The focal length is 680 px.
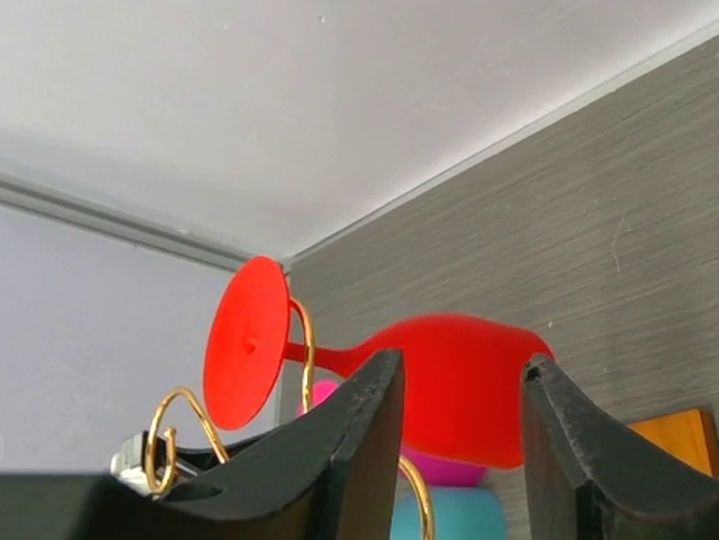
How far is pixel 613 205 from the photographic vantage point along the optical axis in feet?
1.890

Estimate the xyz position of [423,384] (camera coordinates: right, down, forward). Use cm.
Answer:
(3.1, 5.4, 31.9)

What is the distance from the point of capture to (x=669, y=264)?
0.514 m

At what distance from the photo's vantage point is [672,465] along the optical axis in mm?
77

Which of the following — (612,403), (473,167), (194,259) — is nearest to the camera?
(612,403)

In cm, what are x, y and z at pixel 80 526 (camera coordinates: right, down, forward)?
(-1.3, 1.2, 3.5)

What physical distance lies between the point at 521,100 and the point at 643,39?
0.452 ft

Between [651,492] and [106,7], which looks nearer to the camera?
[651,492]

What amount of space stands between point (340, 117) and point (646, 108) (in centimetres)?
31.6

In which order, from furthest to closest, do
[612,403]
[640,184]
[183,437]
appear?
[183,437]
[640,184]
[612,403]

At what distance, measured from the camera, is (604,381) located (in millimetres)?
535

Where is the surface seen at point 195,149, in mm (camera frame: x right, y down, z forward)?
(-181, -137, 810)

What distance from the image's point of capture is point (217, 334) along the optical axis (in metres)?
0.326

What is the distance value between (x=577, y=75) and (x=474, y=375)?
0.417 m

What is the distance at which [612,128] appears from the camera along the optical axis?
0.603 m

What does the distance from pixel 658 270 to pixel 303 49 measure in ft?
1.240

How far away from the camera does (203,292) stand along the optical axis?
1.021 meters

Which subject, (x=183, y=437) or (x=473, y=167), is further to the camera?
(x=183, y=437)

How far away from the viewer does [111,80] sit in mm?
712

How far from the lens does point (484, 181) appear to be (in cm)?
72.9

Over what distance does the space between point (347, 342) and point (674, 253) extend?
0.446m

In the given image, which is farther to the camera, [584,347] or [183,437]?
[183,437]

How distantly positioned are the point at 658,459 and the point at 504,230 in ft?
2.025
